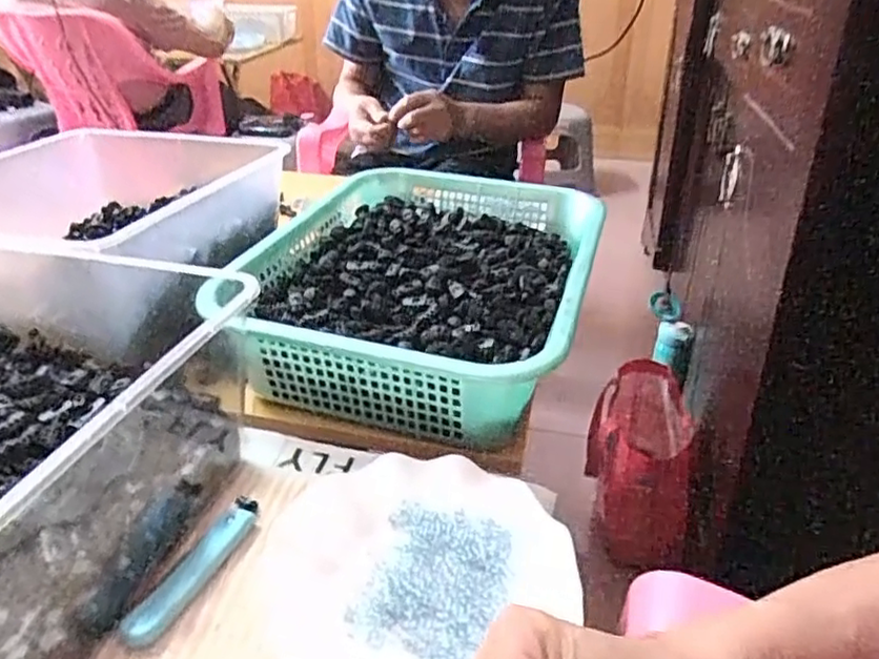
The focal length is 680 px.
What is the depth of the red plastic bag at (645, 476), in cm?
108.1
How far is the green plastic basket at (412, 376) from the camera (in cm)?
66.9
